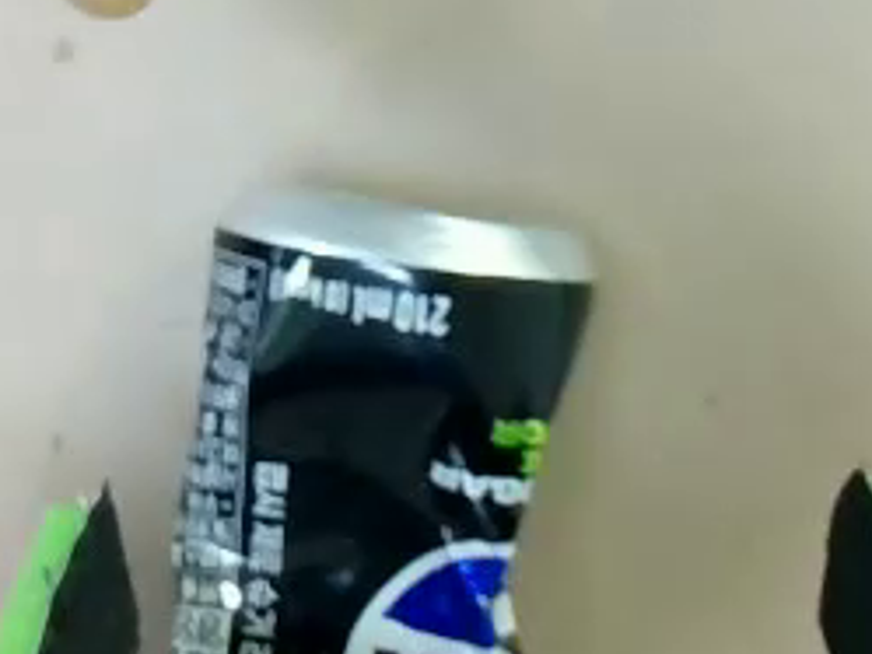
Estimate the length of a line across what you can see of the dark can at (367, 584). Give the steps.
Real size ~ 4.3 cm
Edge pixels: (175, 571), (510, 595)
Size in pixels = sqrt((510 - 175)**2 + (595 - 571)**2) = 336 px
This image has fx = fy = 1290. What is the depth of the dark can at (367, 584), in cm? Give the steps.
Distance from the camera = focal length * real size / size in pixels = 1290 * 4.3 / 336 = 16.5 cm
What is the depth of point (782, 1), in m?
0.194
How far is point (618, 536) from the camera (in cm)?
19.7
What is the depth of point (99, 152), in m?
0.194
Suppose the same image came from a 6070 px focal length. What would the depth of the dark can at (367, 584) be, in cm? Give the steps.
Distance from the camera = focal length * real size / size in pixels = 6070 * 4.3 / 336 = 77.7 cm
